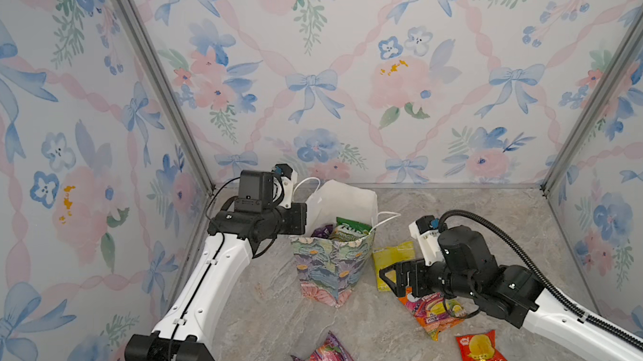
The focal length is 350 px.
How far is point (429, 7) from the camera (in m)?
0.845
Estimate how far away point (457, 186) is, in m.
1.244
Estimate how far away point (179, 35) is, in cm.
88.5
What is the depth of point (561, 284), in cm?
100.1
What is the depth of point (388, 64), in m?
0.942
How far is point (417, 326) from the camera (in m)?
0.913
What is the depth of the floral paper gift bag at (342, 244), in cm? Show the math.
Edge pixels: (336, 305), (349, 183)
Real size ≈ 32.0 cm
Size in the image = √((349 - 336)² + (305 - 183)²) = 123 px
Depth = focal length × real size / size in the image = 350 × 32.0 / 123 = 91.1 cm
